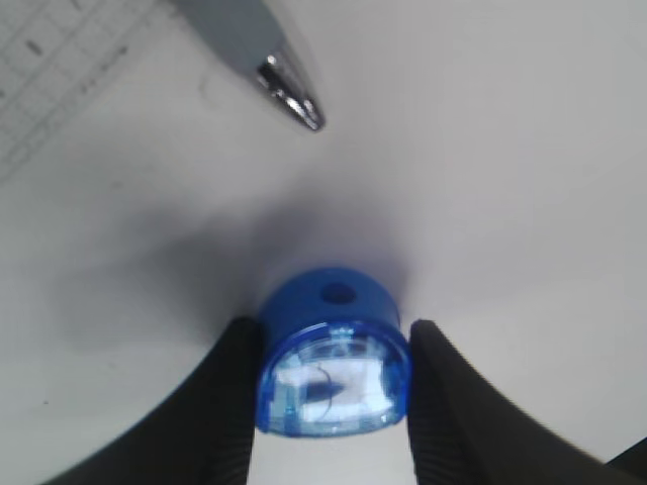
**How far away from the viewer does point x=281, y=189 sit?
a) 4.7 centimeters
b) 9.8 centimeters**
b

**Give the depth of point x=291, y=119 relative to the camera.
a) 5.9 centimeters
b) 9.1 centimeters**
b

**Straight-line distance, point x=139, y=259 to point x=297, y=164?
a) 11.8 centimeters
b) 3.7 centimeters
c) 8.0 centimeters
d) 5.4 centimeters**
b

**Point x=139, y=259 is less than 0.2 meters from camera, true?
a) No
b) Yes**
b

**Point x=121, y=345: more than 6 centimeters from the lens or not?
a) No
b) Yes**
b

